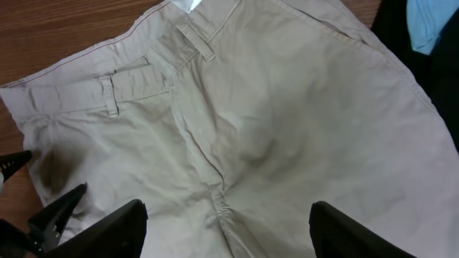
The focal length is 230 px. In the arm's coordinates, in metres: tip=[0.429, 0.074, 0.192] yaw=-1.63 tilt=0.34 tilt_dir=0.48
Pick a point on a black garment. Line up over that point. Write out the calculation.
Black garment: pixel (424, 64)
Going straight down, the gripper lands at: (256, 134)
Error right in the image ≈ 0.165 m
Error up in the image ≈ 0.078 m
Image right, in the arm's axes = (cos(yaw), sin(yaw)) = (cos(-1.63), sin(-1.63)) = (-0.059, -0.998)
Image up, in the arm's axes = (-sin(yaw), cos(yaw)) = (0.998, -0.059)
Move = error right × image right + error up × image up = 0.165 × (-0.059, -0.998) + 0.078 × (0.998, -0.059) = (0.068, -0.169) m
Goal = tip + move = (0.429, 0.074) + (0.068, -0.169) = (0.497, -0.095) m
Distance to move = √(0.068² + (-0.169)²) = 0.182 m
Lined up before the move (within 0.02 m)? 0.182 ≥ 0.02, so no
